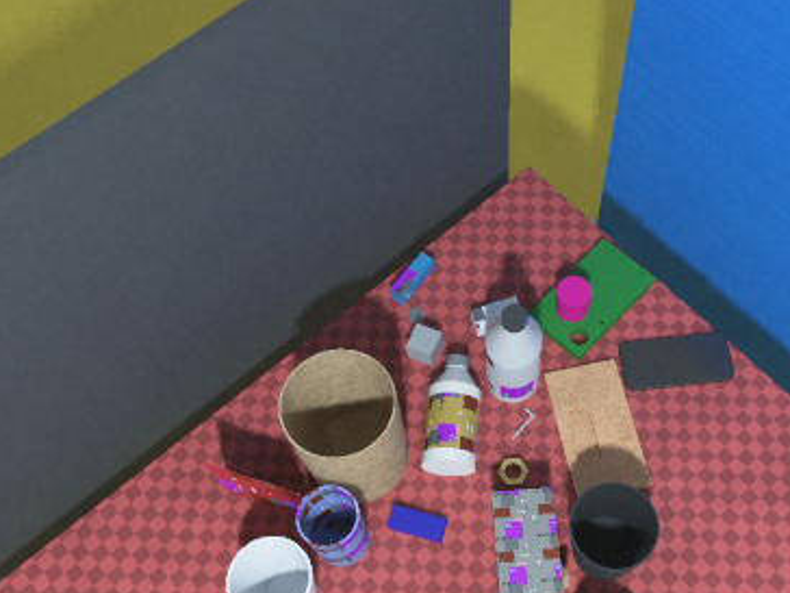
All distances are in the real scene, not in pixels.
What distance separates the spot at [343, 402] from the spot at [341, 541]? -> 20 centimeters
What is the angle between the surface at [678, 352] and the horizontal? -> 0°
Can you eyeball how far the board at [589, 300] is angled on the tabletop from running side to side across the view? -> 45°
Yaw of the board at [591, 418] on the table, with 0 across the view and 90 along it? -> 80°
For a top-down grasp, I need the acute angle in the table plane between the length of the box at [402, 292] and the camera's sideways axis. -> 51°
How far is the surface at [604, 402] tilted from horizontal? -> 0°
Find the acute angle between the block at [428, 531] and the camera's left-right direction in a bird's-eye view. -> 18°
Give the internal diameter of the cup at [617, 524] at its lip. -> 9 centimeters
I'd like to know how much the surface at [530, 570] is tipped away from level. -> 0°
